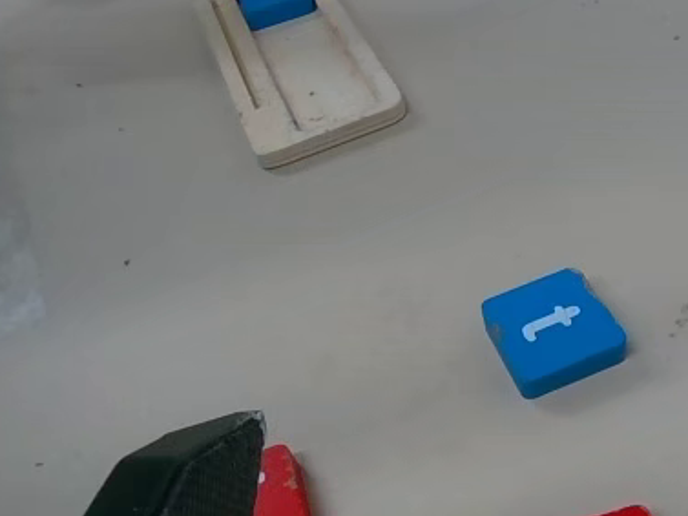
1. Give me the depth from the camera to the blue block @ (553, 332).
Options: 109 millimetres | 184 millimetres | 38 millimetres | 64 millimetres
184 millimetres
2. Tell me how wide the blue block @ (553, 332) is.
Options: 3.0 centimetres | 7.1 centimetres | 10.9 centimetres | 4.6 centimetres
3.0 centimetres
